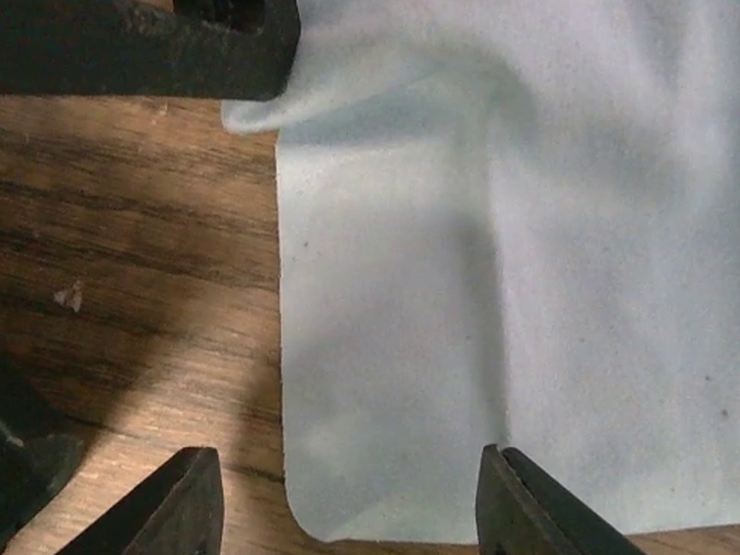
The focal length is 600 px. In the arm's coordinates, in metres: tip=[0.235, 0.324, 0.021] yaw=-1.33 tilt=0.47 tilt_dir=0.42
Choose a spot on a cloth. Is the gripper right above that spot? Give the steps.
Cloth: pixel (550, 111)
Where the gripper would land: (352, 460)
Offset right in the picture ≈ 0.034 m
Offset up in the picture ≈ 0.061 m
Picture right, in the arm's axes = (cos(yaw), sin(yaw)) = (cos(-1.33), sin(-1.33)) = (0.238, -0.971)
Picture up, in the arm's axes = (-sin(yaw), cos(yaw)) = (0.971, 0.238)
Move = offset right * picture right + offset up * picture up = 0.034 * (0.238, -0.971) + 0.061 * (0.971, 0.238) = (0.067, -0.018) m
New position = tip + move = (0.235, 0.324) + (0.067, -0.018) = (0.302, 0.306) m
Distance to move = sqrt(0.067^2 + (-0.018)^2) = 0.069 m
Lined up (within 0.02 m)? 0.069 >= 0.02, so no
